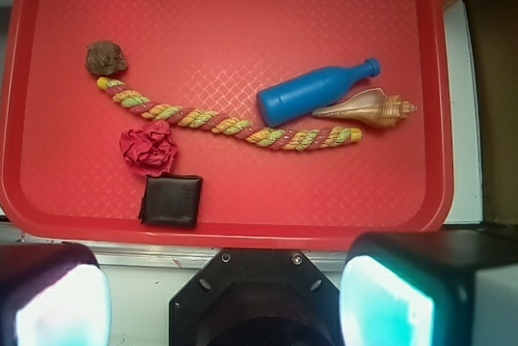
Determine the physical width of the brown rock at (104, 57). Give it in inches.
Close to 1.5 in.
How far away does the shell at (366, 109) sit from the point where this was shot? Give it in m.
The depth is 0.279 m.
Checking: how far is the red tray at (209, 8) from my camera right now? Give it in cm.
Maybe 31.2 cm.
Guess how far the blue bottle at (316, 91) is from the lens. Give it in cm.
About 27.5 cm from the camera.
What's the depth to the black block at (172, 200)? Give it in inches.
Close to 10.5 in.
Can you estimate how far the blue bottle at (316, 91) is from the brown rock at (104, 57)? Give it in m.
I get 0.195 m.
